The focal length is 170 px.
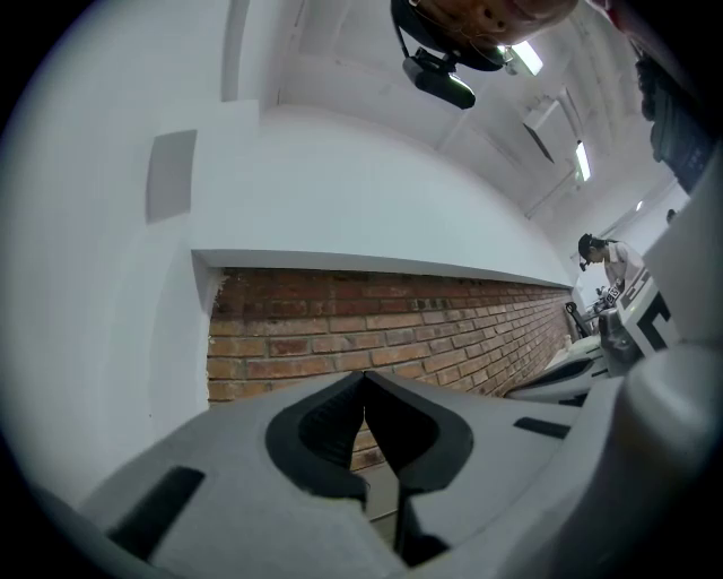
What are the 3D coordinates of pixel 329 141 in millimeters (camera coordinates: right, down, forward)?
(-177, -798, 752)

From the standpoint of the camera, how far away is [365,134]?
101.1 cm

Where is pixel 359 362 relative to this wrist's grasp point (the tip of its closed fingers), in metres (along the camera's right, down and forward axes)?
(-0.014, 0.172, 0.382)

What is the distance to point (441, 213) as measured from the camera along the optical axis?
2.510 feet

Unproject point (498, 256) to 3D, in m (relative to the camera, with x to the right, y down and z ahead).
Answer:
(0.807, -0.189, 0.837)

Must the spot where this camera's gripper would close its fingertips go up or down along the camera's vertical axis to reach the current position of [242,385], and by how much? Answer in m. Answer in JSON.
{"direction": "down", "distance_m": 0.201}

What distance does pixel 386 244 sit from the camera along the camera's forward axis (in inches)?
20.90

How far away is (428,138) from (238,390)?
98.05 inches

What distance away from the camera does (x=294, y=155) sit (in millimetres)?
592

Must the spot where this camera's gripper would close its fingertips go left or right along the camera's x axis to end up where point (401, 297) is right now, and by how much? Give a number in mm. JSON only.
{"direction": "right", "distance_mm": 147}

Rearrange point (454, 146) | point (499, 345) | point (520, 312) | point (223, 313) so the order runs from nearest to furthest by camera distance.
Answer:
point (223, 313) → point (499, 345) → point (520, 312) → point (454, 146)

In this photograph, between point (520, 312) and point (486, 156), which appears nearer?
point (520, 312)

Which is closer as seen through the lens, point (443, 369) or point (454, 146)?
point (443, 369)

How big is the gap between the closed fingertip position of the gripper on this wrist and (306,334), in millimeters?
415

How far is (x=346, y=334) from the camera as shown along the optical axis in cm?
52.2

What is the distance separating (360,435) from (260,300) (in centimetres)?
49.4

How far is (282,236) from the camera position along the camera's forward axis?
0.416m

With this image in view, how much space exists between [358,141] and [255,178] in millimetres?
758

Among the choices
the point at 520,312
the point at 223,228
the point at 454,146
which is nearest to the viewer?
the point at 223,228

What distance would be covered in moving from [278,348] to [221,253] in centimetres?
29.7

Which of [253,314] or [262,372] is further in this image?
[253,314]

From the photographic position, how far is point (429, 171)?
3.376ft

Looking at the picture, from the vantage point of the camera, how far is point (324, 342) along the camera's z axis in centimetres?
48.5

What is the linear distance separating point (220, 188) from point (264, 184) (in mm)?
146

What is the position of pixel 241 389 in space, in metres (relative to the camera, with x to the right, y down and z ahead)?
(-0.314, 0.265, 0.351)

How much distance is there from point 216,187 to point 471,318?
115.8 centimetres

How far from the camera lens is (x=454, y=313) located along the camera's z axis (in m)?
0.712
